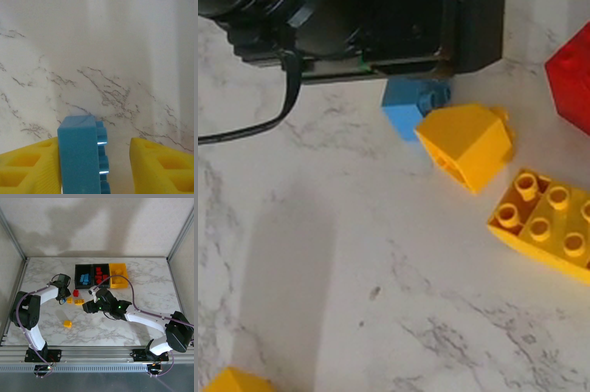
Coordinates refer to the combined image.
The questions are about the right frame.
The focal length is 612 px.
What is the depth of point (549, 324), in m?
0.258
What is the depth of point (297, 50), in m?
0.221
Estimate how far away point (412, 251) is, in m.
0.297
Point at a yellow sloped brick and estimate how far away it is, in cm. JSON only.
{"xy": [463, 144], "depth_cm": 27.2}
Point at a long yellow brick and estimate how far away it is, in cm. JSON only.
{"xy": [572, 226], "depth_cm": 25.1}
